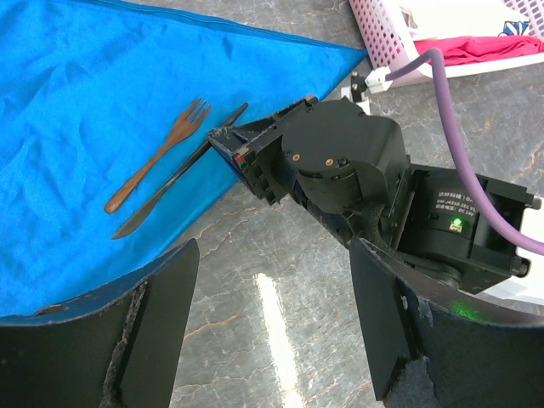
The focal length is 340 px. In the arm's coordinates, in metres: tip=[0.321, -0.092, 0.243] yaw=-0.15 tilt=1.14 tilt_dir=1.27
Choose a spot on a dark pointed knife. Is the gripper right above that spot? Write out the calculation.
Dark pointed knife: at (138, 218)
Going straight down, the gripper lands at: (208, 269)
Gap right in the image ≈ -0.075 m
Gap up in the image ≈ 0.049 m
Image right, in the arm's axes = (cos(yaw), sin(yaw)) = (cos(-0.15), sin(-0.15)) = (0.989, -0.149)
Image up, in the arm's axes = (-sin(yaw), cos(yaw)) = (0.149, 0.989)
Move = gap right * image right + gap up * image up = -0.075 * (0.989, -0.149) + 0.049 * (0.149, 0.989) = (-0.067, 0.060) m
New position = tip + move = (0.321, -0.092) + (-0.067, 0.060) = (0.254, -0.032) m
Length of the move = sqrt((-0.067)^2 + 0.060^2) = 0.090 m
Lined up (within 0.02 m)? 0.090 >= 0.02, so no
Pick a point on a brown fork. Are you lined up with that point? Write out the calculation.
Brown fork: at (157, 156)
Going straight down, the gripper lands at: (208, 269)
Gap right in the image ≈ -0.061 m
Gap up in the image ≈ 0.119 m
Image right, in the arm's axes = (cos(yaw), sin(yaw)) = (cos(-0.15), sin(-0.15)) = (0.989, -0.149)
Image up, in the arm's axes = (-sin(yaw), cos(yaw)) = (0.149, 0.989)
Move = gap right * image right + gap up * image up = -0.061 * (0.989, -0.149) + 0.119 * (0.149, 0.989) = (-0.043, 0.127) m
New position = tip + move = (0.321, -0.092) + (-0.043, 0.127) = (0.278, 0.035) m
Length of the move = sqrt((-0.043)^2 + 0.127^2) = 0.134 m
Lined up (within 0.02 m)? 0.134 >= 0.02, so no
